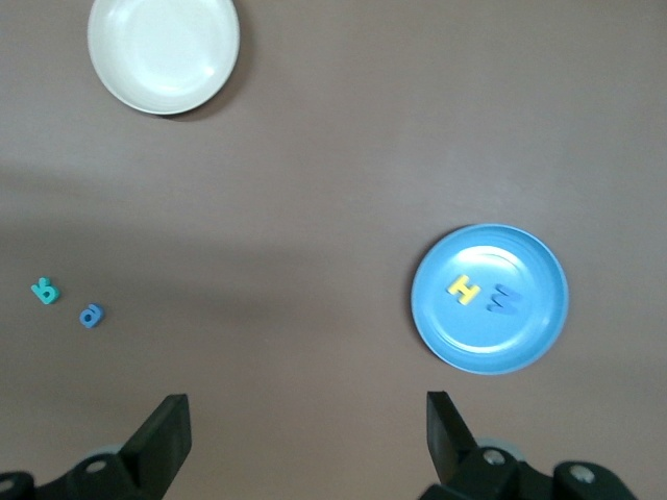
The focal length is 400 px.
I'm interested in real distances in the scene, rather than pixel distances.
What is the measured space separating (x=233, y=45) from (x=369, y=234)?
30.4 cm

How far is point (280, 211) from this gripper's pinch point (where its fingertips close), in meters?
0.409

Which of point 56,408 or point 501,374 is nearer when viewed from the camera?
point 501,374

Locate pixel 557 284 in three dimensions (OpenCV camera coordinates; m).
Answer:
(0.286, 0.043, 0.518)

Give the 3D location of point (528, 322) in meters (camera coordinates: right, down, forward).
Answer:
(0.257, 0.094, 0.534)

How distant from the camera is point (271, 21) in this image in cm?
53.4

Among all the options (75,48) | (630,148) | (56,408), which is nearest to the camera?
(630,148)

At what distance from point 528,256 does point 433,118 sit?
0.222 meters

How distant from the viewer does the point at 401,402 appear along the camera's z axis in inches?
22.06

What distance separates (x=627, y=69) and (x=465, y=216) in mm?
276

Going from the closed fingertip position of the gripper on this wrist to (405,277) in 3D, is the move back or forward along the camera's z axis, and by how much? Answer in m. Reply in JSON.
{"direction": "forward", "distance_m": 0.383}

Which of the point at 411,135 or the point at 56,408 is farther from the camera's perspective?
the point at 56,408

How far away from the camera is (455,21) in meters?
0.521

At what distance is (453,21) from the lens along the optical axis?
521 mm

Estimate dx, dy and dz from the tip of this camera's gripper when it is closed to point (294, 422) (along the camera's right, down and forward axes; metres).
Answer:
(-0.048, 0.183, 0.408)

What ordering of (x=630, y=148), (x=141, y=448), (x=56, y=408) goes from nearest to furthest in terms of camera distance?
(x=141, y=448) → (x=630, y=148) → (x=56, y=408)

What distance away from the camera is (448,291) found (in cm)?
53.7

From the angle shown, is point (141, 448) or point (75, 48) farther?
point (75, 48)

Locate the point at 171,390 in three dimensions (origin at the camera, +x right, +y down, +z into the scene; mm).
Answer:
(-238, 200, 580)

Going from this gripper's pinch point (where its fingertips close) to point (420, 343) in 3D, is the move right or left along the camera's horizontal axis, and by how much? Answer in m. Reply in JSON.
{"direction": "right", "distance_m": 0.127}

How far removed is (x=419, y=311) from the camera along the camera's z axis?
533 millimetres

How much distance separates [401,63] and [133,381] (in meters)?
0.583

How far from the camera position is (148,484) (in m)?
0.116

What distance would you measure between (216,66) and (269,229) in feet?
0.750

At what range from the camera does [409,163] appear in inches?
21.14

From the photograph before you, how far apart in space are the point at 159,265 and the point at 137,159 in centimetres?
15.0

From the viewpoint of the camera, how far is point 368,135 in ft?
1.764
